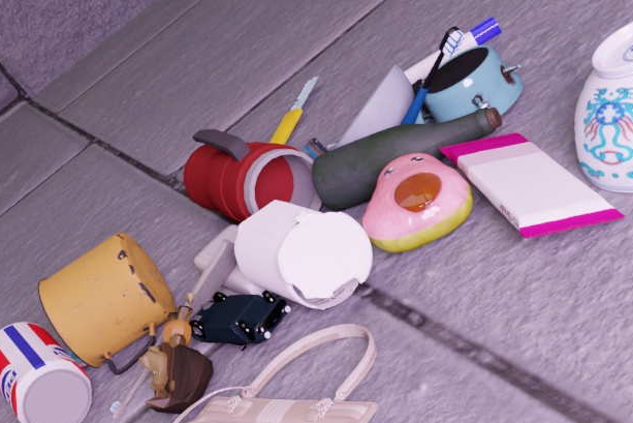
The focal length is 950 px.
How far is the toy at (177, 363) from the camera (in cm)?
76.4
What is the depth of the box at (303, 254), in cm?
75.8
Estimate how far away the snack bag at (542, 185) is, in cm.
70.3
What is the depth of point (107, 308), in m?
0.860
